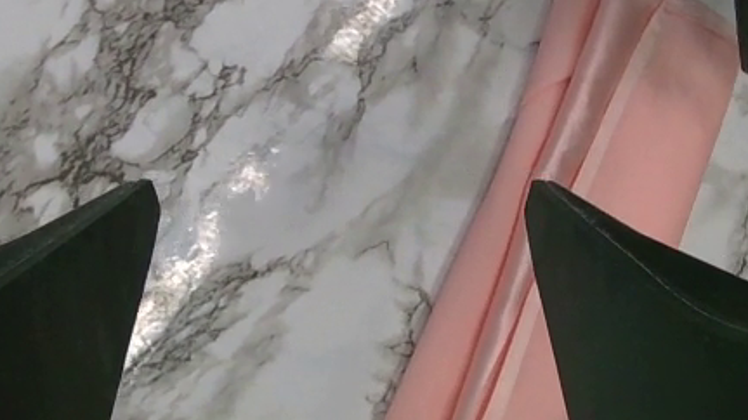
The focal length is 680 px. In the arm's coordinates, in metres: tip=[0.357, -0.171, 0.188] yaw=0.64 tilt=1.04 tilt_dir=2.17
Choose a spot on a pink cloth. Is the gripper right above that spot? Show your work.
Pink cloth: pixel (634, 70)
Where the gripper would land: (327, 211)
Offset right in the picture ~ 0.139 m
Offset up in the picture ~ 0.062 m
Picture right, in the arm's axes = (cos(yaw), sin(yaw)) = (cos(0.64), sin(0.64)) = (0.802, 0.597)
Picture up, in the arm's axes = (-sin(yaw), cos(yaw)) = (-0.597, 0.802)
Move = offset right * picture right + offset up * picture up = 0.139 * (0.802, 0.597) + 0.062 * (-0.597, 0.802) = (0.074, 0.133) m
New position = tip + move = (0.357, -0.171) + (0.074, 0.133) = (0.431, -0.038) m
Distance to move = sqrt(0.074**2 + 0.133**2) = 0.152 m
Lined up (within 0.02 m)? 0.152 >= 0.02, so no
